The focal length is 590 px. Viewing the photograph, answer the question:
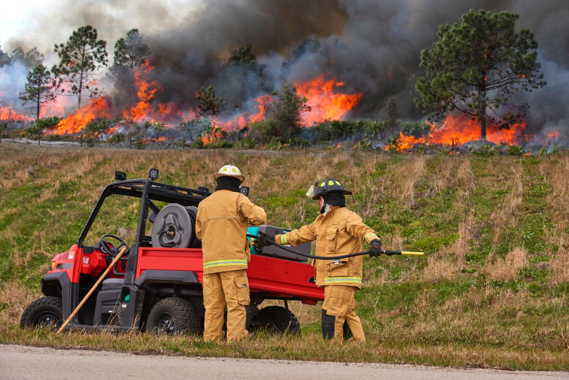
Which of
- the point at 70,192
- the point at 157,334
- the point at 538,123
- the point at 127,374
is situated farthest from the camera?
the point at 538,123

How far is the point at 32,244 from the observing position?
1617 cm

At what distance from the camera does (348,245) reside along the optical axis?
6.49 m

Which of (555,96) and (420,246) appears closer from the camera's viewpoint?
(420,246)

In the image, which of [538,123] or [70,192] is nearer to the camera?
[70,192]

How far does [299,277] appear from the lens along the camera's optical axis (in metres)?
6.84

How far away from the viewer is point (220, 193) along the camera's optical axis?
21.5ft

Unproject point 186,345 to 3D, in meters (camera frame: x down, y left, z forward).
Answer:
(1.40, 0.88, 5.25)

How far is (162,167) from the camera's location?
2091cm

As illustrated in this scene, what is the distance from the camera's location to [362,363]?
4664 mm

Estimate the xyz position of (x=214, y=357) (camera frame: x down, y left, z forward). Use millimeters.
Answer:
(1398, 581, 4895)

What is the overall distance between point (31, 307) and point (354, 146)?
867 inches

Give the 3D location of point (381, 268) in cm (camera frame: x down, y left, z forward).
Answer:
(162, -199, 1202)

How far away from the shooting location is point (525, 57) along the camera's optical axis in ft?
113

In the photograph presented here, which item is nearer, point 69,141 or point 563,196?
point 563,196

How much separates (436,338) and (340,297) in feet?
6.90

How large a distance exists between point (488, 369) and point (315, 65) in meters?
49.7

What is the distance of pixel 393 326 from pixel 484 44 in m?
29.2

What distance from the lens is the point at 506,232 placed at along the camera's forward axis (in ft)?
41.2

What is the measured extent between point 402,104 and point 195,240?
4157cm

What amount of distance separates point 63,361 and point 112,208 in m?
14.0

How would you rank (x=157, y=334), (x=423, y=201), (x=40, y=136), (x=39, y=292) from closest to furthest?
1. (x=157, y=334)
2. (x=39, y=292)
3. (x=423, y=201)
4. (x=40, y=136)

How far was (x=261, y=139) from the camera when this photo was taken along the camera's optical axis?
37062 millimetres
